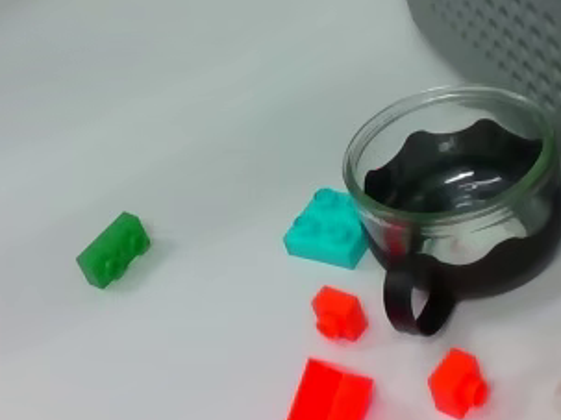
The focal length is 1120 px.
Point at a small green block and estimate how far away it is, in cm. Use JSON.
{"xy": [123, 241], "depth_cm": 47.4}
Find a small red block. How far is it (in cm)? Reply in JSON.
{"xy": [336, 309], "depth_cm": 40.6}
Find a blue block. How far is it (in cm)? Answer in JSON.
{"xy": [324, 235], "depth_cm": 44.2}
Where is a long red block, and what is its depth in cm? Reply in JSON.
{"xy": [332, 398], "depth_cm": 37.4}
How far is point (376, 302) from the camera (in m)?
0.420
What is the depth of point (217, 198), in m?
0.499
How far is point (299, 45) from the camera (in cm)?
57.4
